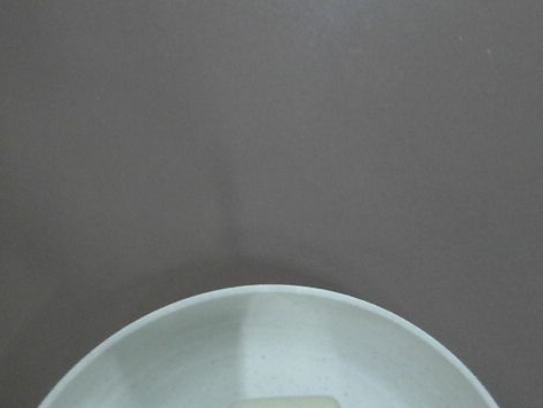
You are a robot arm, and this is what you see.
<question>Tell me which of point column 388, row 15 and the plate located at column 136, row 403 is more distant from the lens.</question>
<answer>point column 388, row 15</answer>
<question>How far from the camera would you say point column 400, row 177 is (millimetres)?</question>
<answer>241 mm</answer>
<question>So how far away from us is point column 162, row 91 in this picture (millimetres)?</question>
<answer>234 mm</answer>
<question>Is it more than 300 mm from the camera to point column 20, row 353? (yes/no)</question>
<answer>no</answer>
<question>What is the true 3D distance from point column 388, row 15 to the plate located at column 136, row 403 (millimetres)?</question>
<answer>203 mm</answer>
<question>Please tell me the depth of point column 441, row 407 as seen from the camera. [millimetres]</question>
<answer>212 mm</answer>
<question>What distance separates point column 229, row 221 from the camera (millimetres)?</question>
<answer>229 mm</answer>
